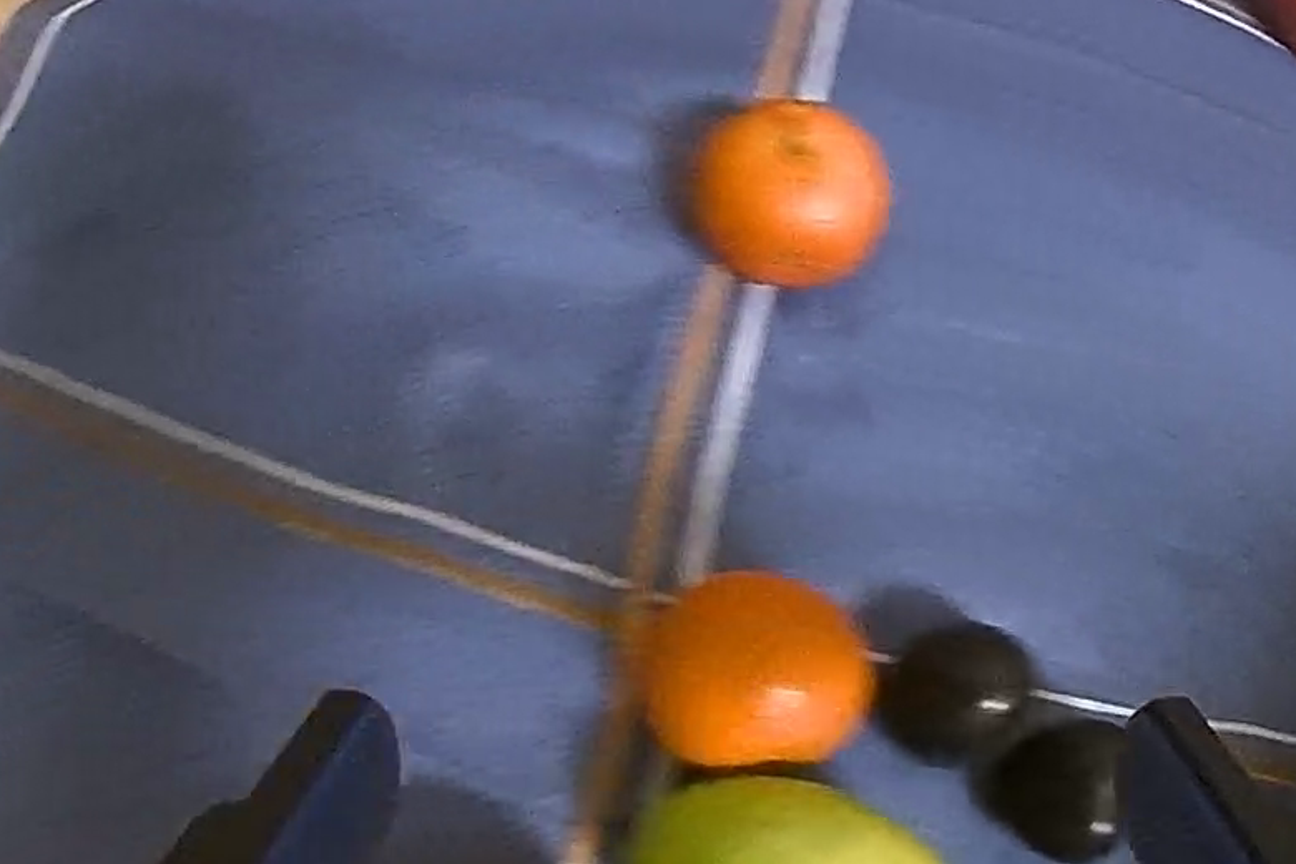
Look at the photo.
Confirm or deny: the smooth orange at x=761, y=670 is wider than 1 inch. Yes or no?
yes
